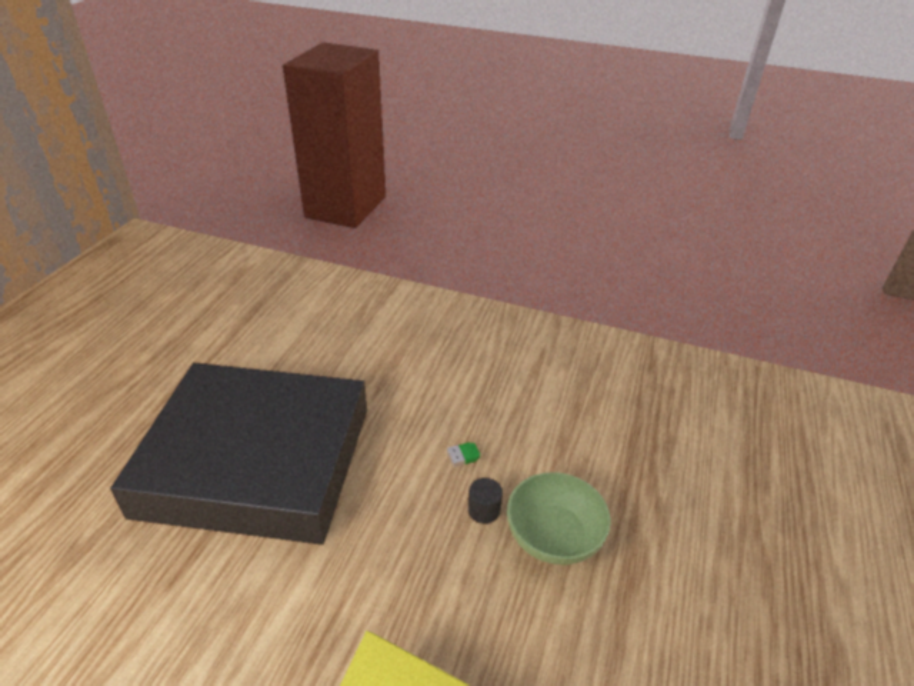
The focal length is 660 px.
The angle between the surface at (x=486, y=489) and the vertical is 90 degrees.
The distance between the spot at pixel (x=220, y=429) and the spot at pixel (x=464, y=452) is 23.2 cm.
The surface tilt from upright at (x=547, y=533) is 90 degrees.
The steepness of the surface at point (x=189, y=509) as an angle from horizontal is 90 degrees.
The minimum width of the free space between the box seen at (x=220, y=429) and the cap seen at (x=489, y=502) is 12.0 cm.
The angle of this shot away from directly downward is 50 degrees.
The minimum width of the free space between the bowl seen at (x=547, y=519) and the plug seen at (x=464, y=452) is 6.2 cm.
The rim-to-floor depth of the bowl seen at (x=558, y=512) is 2.6 cm.
